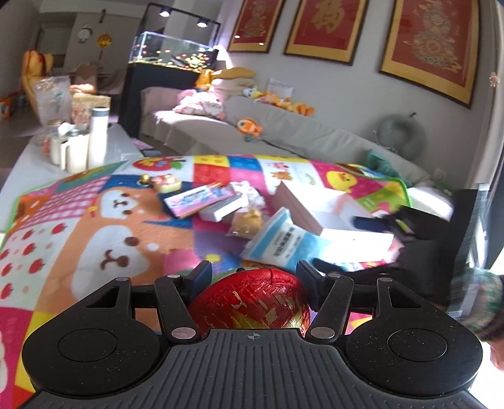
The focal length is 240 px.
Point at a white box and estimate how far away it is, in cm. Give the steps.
Position in the image: (225, 210)
Edges: (201, 219), (247, 198)
Size in pixels = sqrt((247 - 201)^2 + (219 - 198)^2) = 51 px
True size ≈ 8.9 cm
Depth = focal length * true size / size in pixels = 240 * 8.9 / 51 = 41.9 cm
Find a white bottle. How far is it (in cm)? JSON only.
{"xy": [98, 137], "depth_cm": 64.2}
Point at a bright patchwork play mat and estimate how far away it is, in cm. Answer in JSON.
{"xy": [94, 239], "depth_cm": 27.6}
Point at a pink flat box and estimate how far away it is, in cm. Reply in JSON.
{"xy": [199, 200], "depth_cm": 40.2}
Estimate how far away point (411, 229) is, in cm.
21.9
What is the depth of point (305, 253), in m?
0.31
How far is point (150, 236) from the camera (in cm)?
32.1
